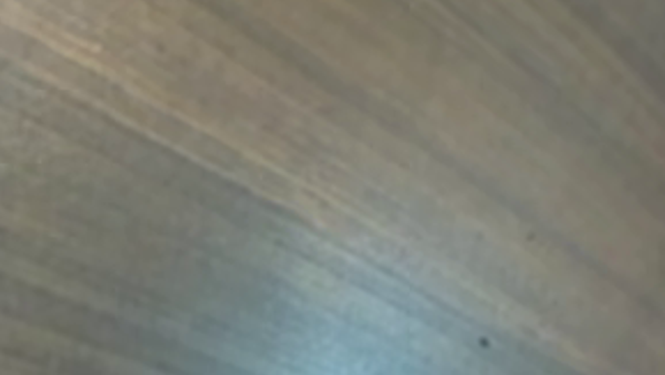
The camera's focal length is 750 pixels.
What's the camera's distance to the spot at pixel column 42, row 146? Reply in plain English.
The spot at pixel column 42, row 146 appears at a camera distance of 25.0 cm.
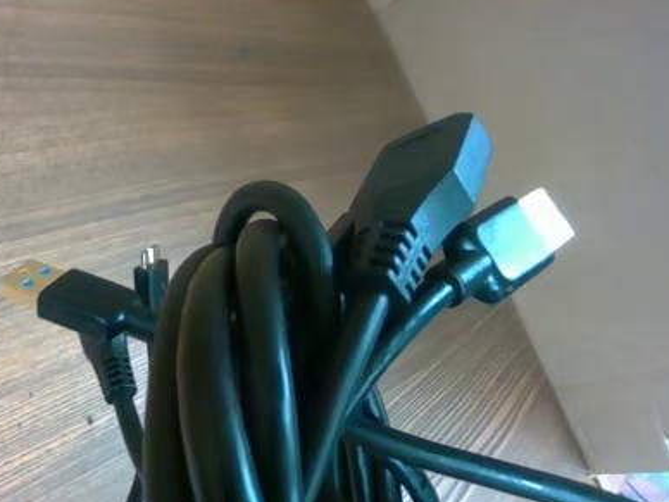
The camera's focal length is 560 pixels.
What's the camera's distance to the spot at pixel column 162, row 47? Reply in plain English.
The spot at pixel column 162, row 47 appears at a camera distance of 54.0 cm.
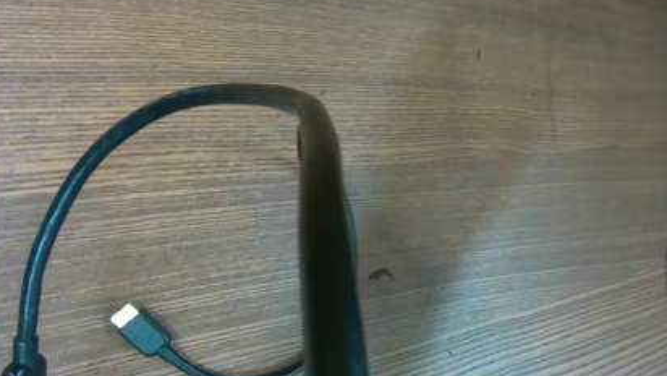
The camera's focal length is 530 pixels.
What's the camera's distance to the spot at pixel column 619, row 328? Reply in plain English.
The spot at pixel column 619, row 328 appears at a camera distance of 43.2 cm.
